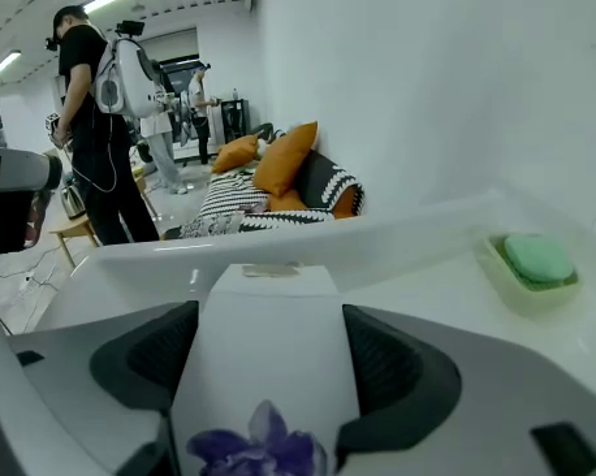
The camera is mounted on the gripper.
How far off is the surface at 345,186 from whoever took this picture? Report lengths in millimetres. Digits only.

630

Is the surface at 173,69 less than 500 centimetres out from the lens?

yep

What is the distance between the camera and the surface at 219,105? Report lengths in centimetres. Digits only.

259.2

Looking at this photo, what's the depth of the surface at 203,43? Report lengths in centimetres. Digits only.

207.5

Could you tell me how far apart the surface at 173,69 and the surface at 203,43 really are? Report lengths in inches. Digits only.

29.1

